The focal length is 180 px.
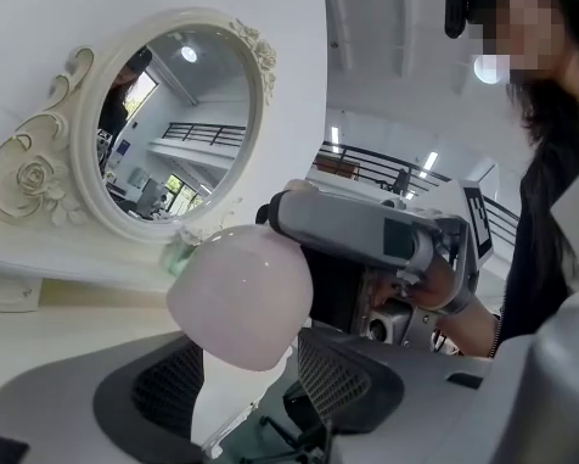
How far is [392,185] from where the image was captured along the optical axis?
3.197 m

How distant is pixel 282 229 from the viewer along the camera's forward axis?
9.2 centimetres

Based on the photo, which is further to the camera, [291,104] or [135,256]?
[291,104]

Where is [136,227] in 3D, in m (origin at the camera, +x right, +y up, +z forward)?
(-0.349, 0.014, 0.334)

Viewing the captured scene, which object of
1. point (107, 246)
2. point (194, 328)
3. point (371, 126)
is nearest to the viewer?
point (194, 328)

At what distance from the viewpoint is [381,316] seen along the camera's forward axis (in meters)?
0.116

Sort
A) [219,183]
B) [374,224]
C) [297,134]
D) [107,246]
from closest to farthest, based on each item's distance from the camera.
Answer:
[374,224], [107,246], [219,183], [297,134]

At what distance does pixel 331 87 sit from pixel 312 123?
408.7 centimetres

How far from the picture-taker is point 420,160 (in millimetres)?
4452

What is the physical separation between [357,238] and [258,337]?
6.7cm

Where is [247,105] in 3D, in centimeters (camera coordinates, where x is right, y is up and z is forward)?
(-13.0, 44.1, 55.3)

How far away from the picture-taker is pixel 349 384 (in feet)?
0.184

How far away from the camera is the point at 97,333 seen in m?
0.193

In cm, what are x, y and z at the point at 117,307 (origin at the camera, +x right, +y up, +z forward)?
(-36.2, -16.3, 26.9)

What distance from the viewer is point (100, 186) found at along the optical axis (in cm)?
23.1

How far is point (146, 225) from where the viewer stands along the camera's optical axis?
365 millimetres

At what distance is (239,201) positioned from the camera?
0.658 m

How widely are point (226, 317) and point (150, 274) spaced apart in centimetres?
40.5

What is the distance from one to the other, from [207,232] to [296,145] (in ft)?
2.244

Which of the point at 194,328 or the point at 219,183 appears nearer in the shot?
the point at 194,328

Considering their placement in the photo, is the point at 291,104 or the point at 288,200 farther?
the point at 291,104

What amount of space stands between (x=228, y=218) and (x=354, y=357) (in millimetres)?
634

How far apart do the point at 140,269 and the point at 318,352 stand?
439mm
